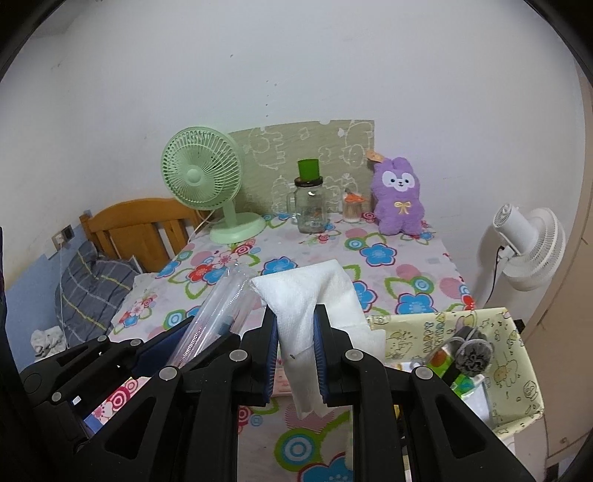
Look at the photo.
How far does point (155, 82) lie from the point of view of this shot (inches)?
20.7
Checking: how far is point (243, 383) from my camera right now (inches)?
2.7
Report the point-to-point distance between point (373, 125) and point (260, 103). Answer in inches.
13.2
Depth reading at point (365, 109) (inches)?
20.6
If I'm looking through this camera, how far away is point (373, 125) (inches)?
21.4
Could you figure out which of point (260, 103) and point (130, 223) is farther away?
point (130, 223)
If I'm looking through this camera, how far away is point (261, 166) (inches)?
26.6
